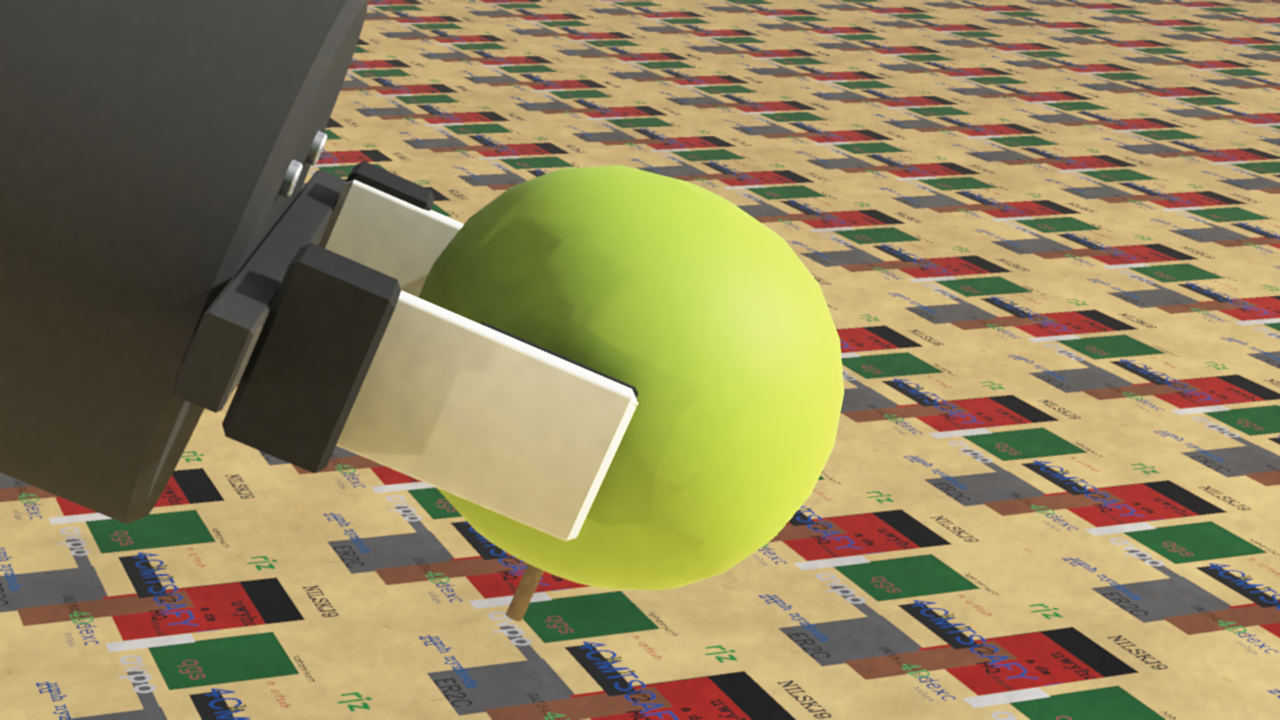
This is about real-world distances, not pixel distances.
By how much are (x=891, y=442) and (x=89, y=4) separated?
106.2 cm

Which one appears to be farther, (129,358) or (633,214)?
(633,214)

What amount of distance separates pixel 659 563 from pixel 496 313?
4.0cm

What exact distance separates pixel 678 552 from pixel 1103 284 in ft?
4.706

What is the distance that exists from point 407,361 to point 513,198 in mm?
38

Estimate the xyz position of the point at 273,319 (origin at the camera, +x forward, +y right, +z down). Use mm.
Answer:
(278, -44, -5)

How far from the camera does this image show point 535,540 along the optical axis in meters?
0.313

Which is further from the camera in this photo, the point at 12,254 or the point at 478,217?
the point at 478,217

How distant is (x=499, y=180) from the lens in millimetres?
1987

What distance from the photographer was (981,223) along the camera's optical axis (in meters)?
1.890

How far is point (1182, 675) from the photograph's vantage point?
1.020m

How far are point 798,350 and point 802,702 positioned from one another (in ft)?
2.246

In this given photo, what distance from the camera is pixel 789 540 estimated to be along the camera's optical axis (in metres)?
1.166

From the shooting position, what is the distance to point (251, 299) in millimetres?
277

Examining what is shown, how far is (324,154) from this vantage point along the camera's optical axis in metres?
2.069

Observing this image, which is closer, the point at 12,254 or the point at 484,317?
the point at 12,254

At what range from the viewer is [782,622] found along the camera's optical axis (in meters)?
1.063

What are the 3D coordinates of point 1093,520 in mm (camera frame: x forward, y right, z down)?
(1210, 236, 83)

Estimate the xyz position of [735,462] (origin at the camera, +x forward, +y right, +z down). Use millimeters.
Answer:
(306, 13, 13)

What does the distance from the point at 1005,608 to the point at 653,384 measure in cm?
81.4

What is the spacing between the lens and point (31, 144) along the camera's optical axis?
0.282 metres
